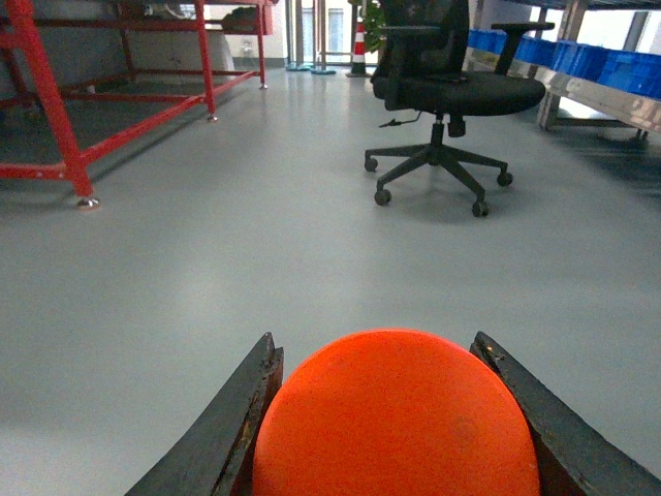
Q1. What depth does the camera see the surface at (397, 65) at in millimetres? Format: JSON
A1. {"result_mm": 1375}

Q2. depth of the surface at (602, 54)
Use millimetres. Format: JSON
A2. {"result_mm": 1852}

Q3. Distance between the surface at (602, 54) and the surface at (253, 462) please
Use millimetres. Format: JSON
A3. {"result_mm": 2352}

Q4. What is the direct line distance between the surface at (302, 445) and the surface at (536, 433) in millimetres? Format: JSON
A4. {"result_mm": 38}

